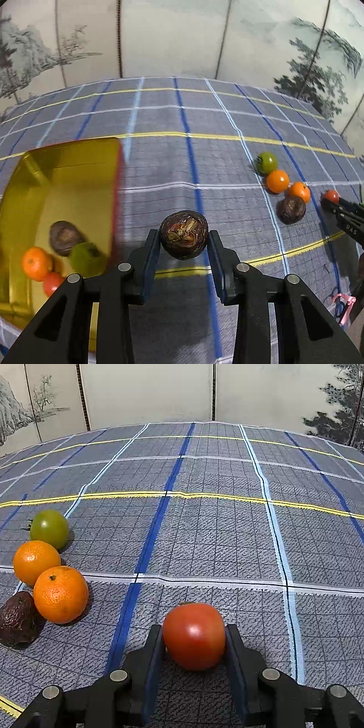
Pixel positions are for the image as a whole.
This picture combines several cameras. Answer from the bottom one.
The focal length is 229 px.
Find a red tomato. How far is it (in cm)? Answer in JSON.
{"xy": [194, 635], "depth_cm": 10.0}
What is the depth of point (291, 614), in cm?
13.6
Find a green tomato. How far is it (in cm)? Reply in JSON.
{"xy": [49, 528], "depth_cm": 15.6}
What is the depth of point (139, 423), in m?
0.716
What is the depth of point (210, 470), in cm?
26.1
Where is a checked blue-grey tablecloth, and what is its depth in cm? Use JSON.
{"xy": [231, 544], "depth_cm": 17.7}
